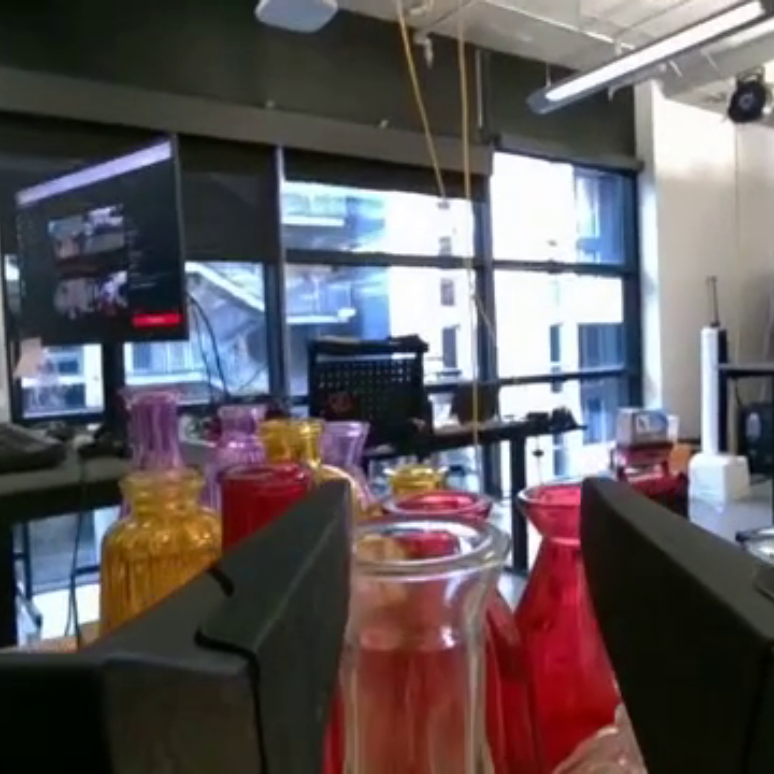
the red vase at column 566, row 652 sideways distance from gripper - 5 cm right.
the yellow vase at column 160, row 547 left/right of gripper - Left.
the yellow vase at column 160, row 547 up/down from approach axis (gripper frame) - 10 cm down.
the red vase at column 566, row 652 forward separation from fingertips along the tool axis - 10 cm.
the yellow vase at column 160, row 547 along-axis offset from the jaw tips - 15 cm.
